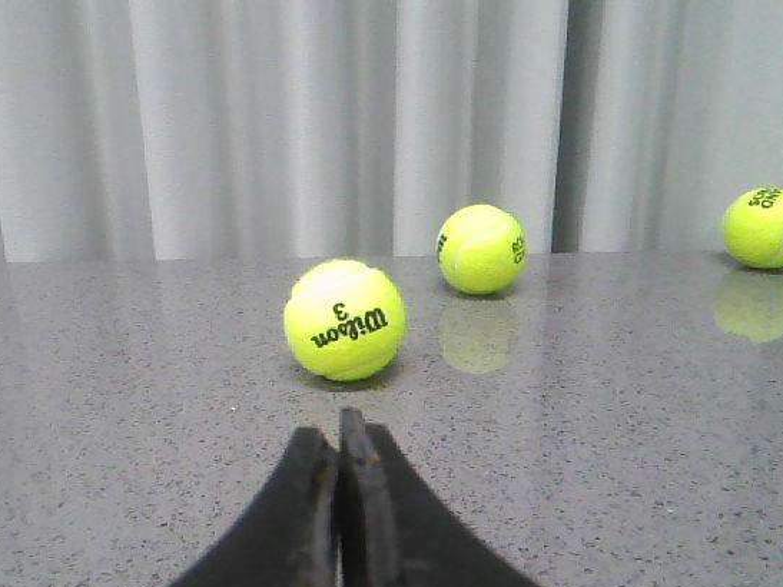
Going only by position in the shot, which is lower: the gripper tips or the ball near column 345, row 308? The gripper tips
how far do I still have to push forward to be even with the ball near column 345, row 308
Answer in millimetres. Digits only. 241
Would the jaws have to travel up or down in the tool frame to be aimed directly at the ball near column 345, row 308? down
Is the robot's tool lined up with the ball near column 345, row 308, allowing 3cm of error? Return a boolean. False
